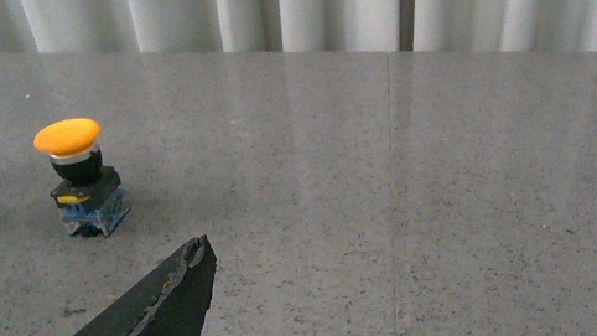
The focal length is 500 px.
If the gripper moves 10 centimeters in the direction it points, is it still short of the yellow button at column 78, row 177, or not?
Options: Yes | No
Yes
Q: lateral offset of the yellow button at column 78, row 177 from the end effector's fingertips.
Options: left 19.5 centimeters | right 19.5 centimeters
left 19.5 centimeters
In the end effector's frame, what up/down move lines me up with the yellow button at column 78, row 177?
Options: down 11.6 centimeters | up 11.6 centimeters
down 11.6 centimeters
